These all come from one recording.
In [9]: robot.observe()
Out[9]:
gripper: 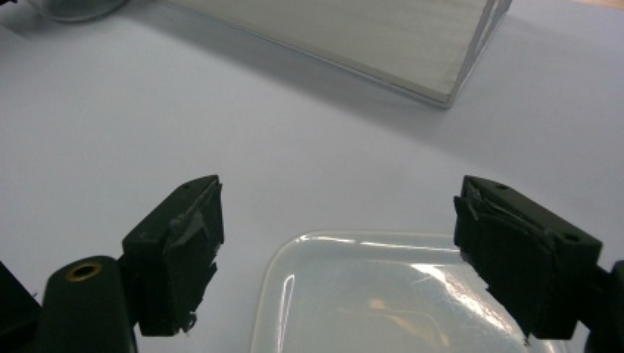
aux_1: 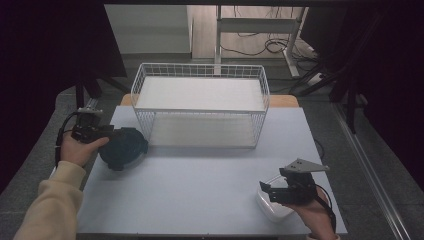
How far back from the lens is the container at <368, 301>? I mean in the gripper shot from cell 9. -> 7.9 inches
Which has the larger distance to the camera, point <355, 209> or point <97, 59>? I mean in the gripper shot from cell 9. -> Point <97, 59>
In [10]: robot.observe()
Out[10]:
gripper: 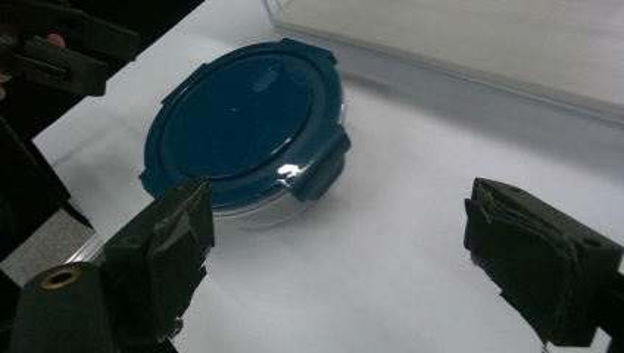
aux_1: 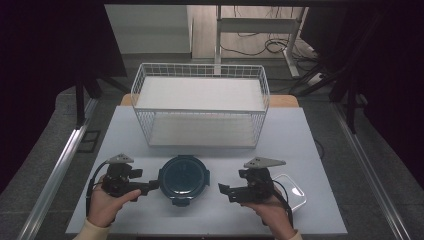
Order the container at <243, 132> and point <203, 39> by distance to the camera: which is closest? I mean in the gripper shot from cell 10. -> The container at <243, 132>
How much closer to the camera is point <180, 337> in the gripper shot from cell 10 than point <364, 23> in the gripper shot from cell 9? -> 4.2 inches
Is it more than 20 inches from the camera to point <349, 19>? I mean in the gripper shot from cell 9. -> No
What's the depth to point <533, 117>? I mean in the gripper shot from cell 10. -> 9.1 inches
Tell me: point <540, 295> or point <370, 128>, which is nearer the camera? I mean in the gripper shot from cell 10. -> Point <540, 295>
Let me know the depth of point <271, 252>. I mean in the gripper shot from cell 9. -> 8.7 inches
